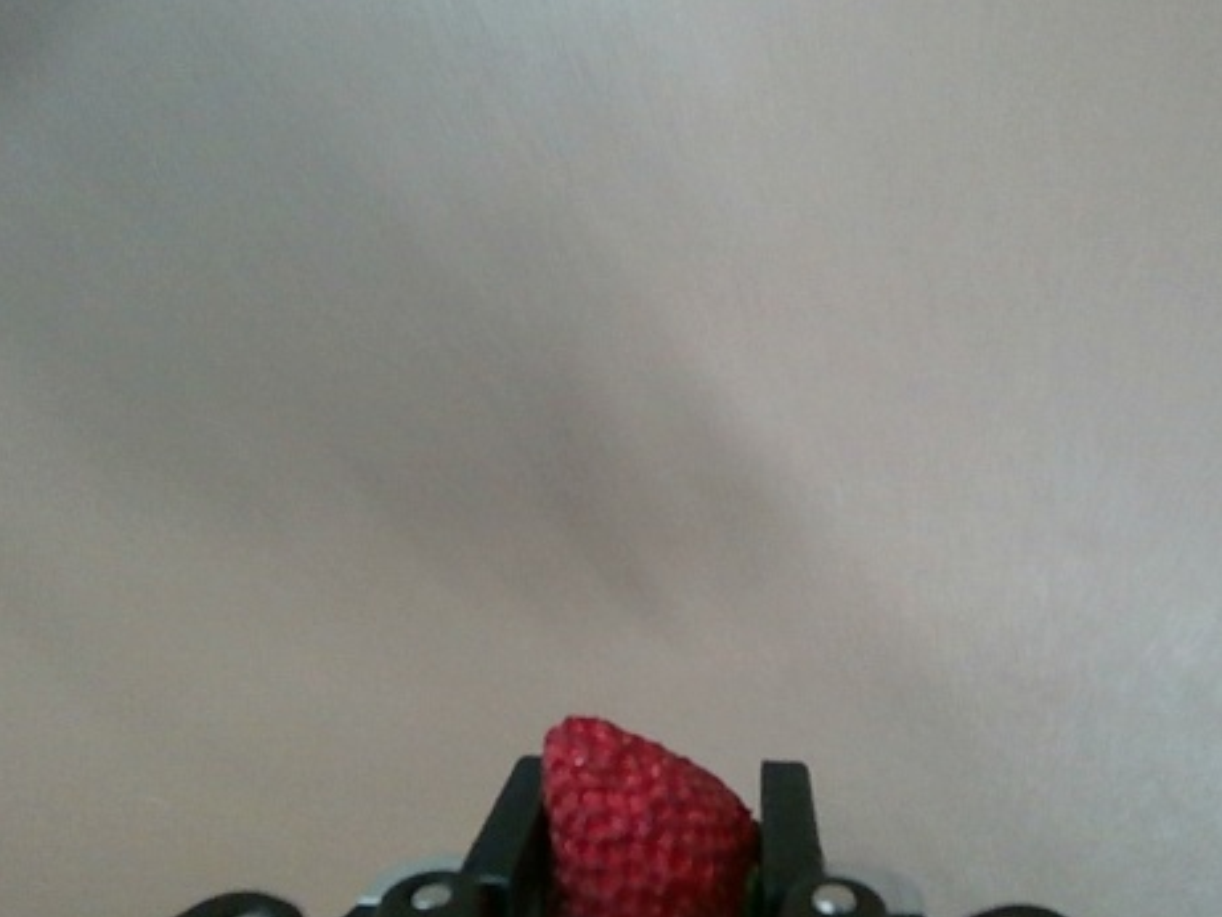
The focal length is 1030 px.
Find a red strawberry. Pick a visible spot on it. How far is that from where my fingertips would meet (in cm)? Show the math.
Where the fingertips would meet: pixel (659, 858), depth ~ 16.4 cm
Red strawberry: pixel (653, 841), depth ~ 12.9 cm
Forward = object depth - fingertip depth = 12.9 - 16.4 = -3.5 cm
Right of the fingertips ~ 0.1 cm
Down from the fingertips ~ -1.6 cm
Distance = sqrt(forward**2 + right**2 + down**2) = sqrt((-3.5)**2 + 0.1**2 + (-1.6)**2) = 3.8 cm
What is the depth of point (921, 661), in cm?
22.7
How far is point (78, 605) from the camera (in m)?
0.241
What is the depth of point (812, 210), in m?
0.218
